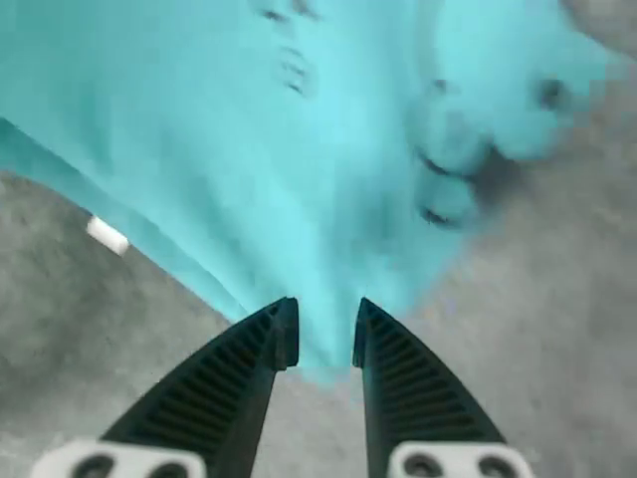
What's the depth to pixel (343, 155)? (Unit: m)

0.161 meters

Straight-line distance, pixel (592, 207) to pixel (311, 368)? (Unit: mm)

129 millimeters

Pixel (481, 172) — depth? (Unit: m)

0.163 meters

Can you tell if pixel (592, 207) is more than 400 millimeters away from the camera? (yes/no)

no

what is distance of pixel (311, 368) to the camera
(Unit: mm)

197 millimeters

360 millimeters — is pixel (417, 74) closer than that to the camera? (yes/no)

yes

